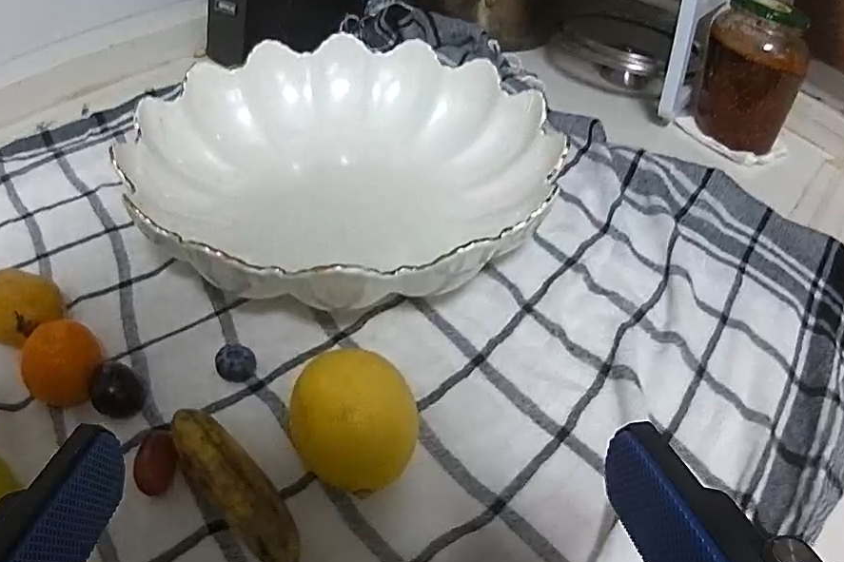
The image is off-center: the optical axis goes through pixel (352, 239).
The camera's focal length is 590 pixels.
Please provide the camera-relative position of the lemon as an (x, y, z) triple in inches, using the convention x right, y down, z forward.
Answer: (-0.2, 2.5, 8.9)
What is the camera-relative position of the jar, in inches, with the axes x right, y down, z forward?
Answer: (13.4, -6.4, 16.5)
